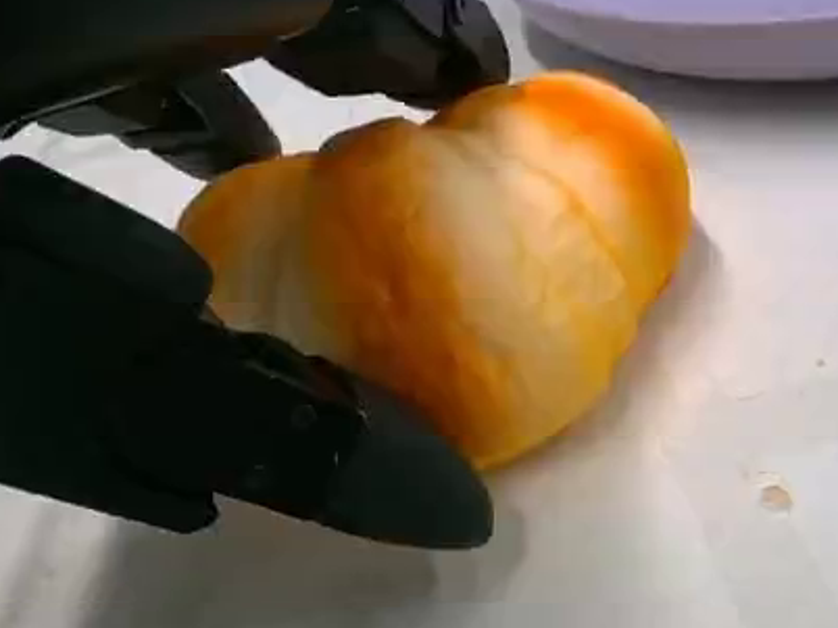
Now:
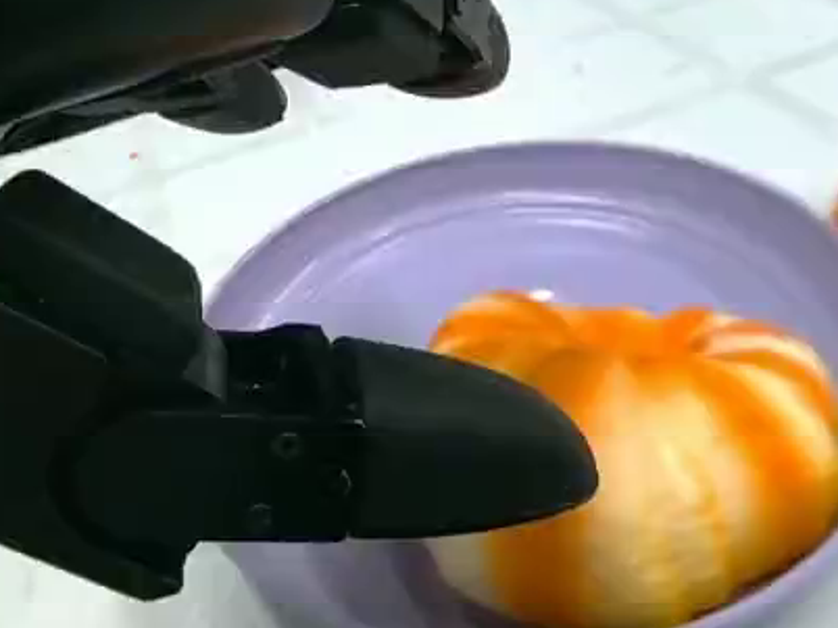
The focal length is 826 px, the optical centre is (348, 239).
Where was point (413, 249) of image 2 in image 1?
out of view
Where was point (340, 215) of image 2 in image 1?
out of view
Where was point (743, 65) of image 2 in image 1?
out of view
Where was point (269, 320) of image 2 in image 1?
out of view
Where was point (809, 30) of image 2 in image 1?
out of view
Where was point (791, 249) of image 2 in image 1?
out of view
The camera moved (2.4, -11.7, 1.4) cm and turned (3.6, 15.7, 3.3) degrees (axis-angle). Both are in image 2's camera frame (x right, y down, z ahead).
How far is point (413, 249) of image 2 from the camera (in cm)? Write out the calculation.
Match in image 1: out of view, so can't triangulate
Depth by eye ≈ 30.4 cm
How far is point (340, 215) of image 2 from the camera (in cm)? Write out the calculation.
Match in image 1: out of view, so can't triangulate
Depth by eye ≈ 30.5 cm
